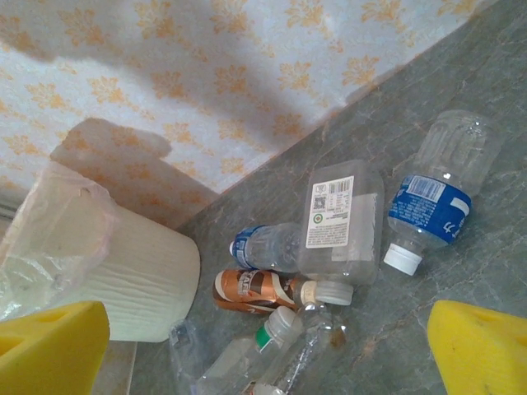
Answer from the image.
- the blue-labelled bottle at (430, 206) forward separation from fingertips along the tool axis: 18.4 centimeters.
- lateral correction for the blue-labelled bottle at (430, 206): Right.
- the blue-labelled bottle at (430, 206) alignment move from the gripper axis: Right by 14.5 centimeters / down by 6.2 centimeters.
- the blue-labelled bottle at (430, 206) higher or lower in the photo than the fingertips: Higher.
